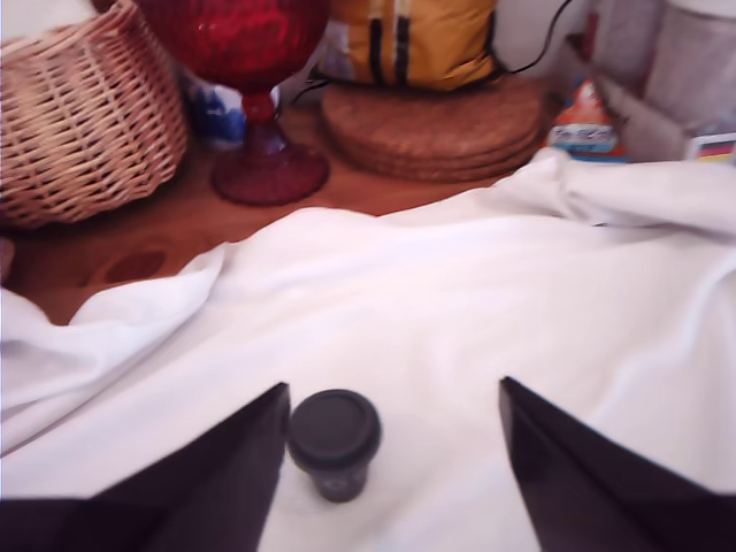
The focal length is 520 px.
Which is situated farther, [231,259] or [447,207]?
[447,207]

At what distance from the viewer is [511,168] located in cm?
41.1

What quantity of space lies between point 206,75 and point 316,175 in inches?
4.19

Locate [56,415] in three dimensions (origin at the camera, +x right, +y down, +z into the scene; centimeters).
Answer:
(-13.3, 6.0, 22.2)

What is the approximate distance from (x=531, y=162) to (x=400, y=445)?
23.0cm

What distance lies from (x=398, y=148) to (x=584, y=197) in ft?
0.45

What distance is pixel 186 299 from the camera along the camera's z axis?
26.0 centimetres

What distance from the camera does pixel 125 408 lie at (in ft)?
0.74

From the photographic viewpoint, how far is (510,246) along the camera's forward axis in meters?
0.32

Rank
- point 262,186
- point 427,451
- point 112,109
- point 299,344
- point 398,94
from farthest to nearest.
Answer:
1. point 398,94
2. point 262,186
3. point 112,109
4. point 299,344
5. point 427,451

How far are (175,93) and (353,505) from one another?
30.7 centimetres

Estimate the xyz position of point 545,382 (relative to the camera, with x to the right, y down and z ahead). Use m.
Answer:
(0.080, 0.050, 0.241)

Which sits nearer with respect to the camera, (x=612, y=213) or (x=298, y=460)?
(x=298, y=460)

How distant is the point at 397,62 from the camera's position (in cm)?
42.5

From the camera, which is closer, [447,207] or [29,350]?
[29,350]

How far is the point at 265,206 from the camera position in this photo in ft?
1.24

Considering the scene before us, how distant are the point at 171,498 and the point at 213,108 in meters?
0.40

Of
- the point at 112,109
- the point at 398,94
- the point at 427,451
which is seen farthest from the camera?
the point at 398,94

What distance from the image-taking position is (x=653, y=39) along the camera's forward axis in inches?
14.54

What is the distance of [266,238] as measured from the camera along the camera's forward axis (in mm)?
314

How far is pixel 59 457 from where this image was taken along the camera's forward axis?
0.21 metres

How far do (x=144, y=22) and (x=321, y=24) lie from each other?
109 mm

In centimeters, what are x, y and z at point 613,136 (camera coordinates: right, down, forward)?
(19.0, -10.9, 41.1)
